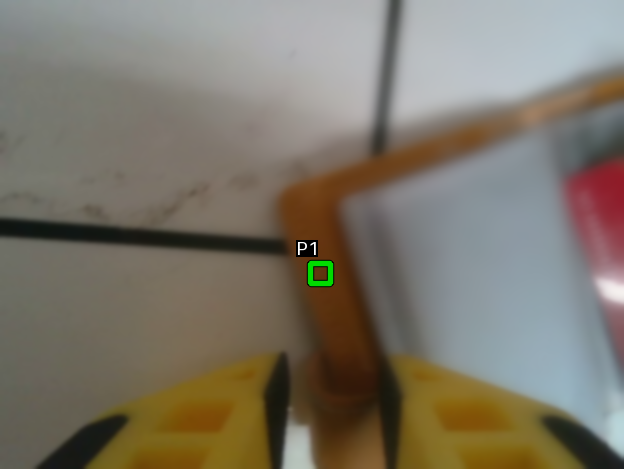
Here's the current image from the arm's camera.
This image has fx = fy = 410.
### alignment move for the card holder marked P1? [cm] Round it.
Go 0 centimeters left and 2 centimeters up.

